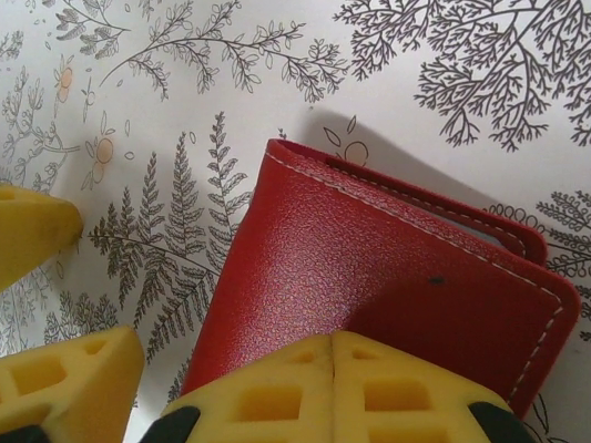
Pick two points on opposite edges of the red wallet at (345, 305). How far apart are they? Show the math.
Real size ~ 7.6 cm
Edge pixels: (225, 262), (544, 377)
Apparent size = sqrt((544 - 225)**2 + (377 - 262)**2) = 339 px
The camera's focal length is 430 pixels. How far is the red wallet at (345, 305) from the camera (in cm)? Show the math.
Depth = focal length * real size / apparent size = 430 * 7.6 / 339 = 9.6 cm
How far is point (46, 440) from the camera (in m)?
0.088
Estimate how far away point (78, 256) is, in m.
0.190
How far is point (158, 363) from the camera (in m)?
0.152
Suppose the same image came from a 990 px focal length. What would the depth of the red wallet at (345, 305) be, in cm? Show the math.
Depth = focal length * real size / apparent size = 990 * 7.6 / 339 = 22.2 cm
